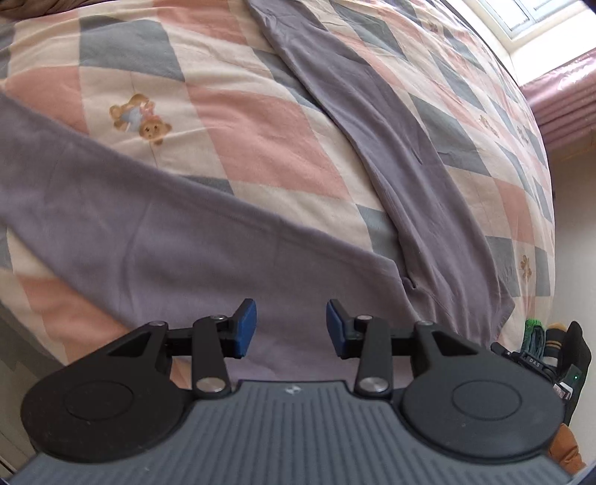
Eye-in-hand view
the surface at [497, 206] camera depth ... 45.2 centimetres
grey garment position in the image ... [157, 239]
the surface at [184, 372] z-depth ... 20.6 centimetres
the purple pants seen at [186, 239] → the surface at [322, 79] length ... 29.4 centimetres
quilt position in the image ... [260, 122]
